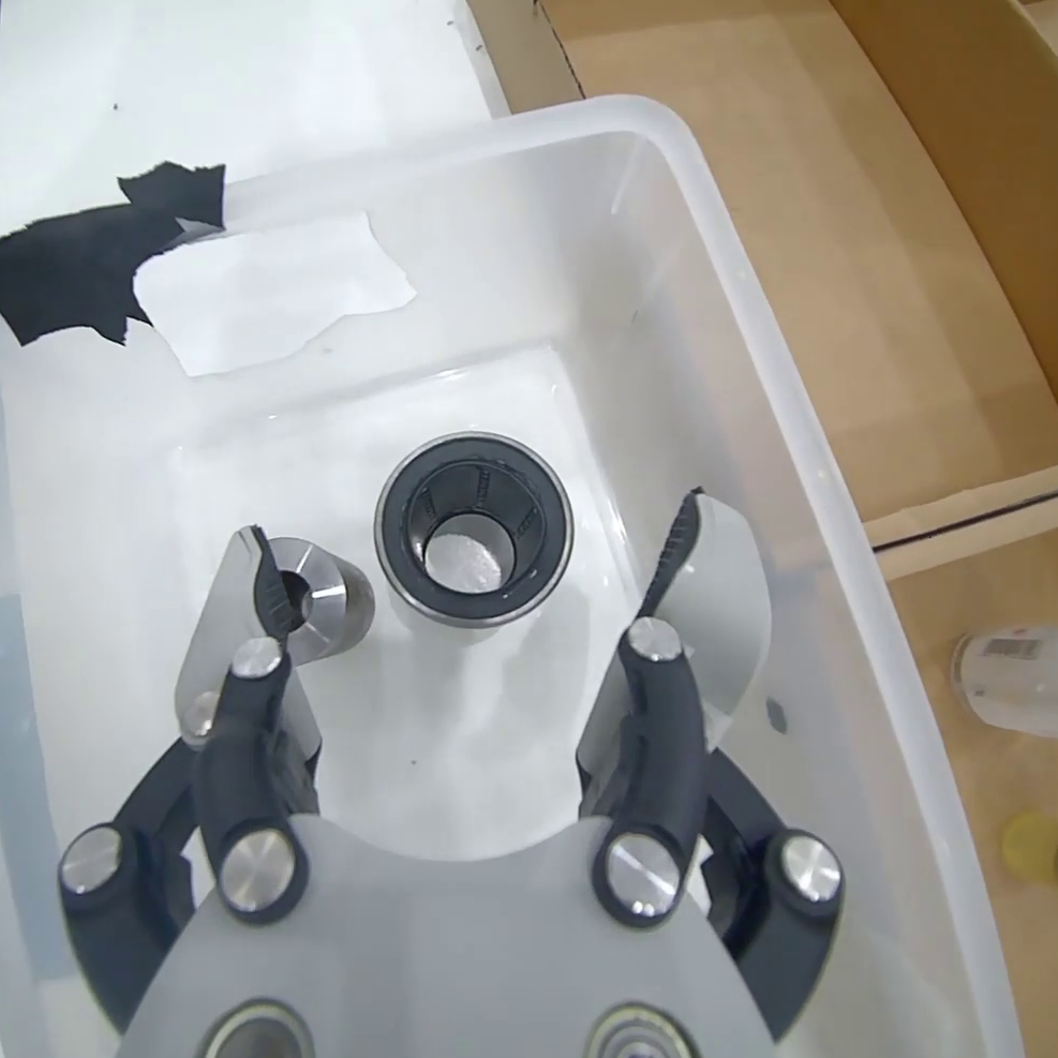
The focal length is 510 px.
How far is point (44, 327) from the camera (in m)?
0.130
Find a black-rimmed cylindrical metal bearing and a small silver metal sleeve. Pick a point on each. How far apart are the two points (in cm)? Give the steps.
Black-rimmed cylindrical metal bearing: pixel (545, 520), depth ≈ 13.2 cm
Small silver metal sleeve: pixel (333, 607), depth ≈ 14.6 cm
Difference in the image plane ≈ 6.3 cm
Depth difference = 14.6 - 13.2 = 1.4 cm
Total distance = sqrt(difference in the image plane^2 + depth difference^2) = sqrt(6.3^2 + 1.4^2) = 6.5 cm
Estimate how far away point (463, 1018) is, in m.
0.047
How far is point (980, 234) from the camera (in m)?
0.223
